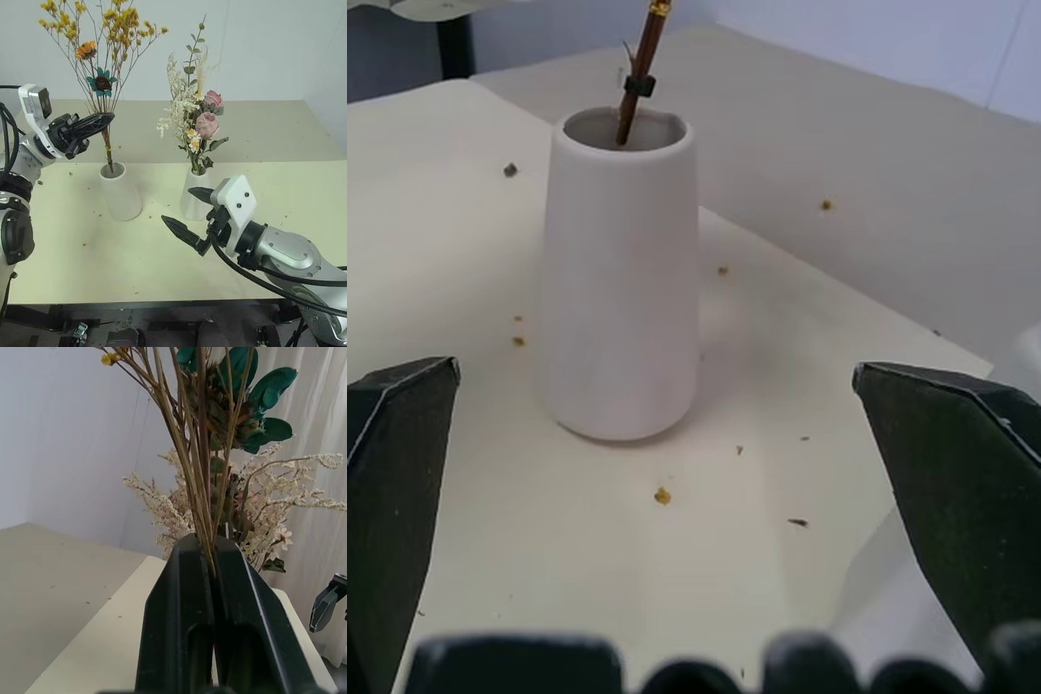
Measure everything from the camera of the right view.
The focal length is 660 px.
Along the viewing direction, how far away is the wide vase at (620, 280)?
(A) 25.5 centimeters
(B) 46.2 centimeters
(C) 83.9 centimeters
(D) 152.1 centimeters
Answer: A
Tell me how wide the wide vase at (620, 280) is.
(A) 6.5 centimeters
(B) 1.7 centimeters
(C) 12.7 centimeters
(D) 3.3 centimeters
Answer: A
